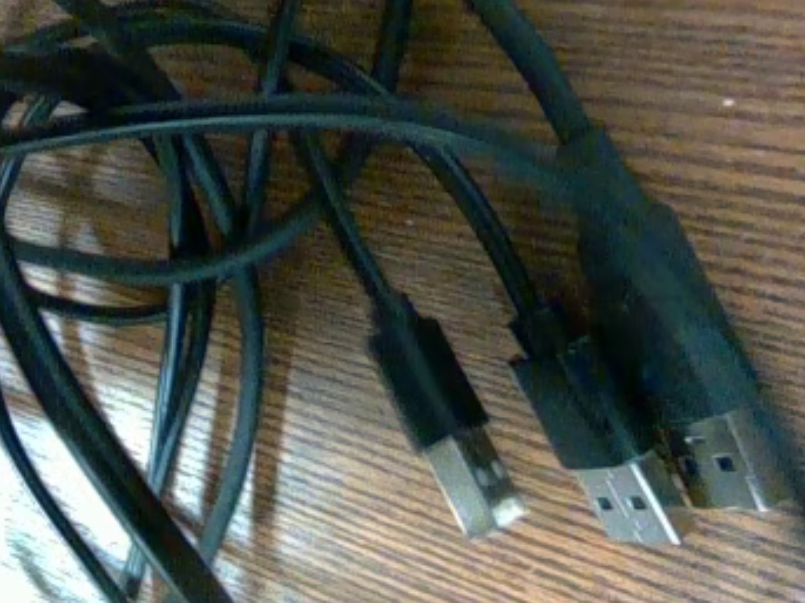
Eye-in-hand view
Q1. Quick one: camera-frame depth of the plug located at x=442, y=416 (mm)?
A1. Looks like 104 mm.

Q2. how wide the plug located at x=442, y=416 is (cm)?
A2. I'd estimate 1.1 cm.

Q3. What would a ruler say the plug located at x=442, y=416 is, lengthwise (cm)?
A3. Maybe 3.4 cm.

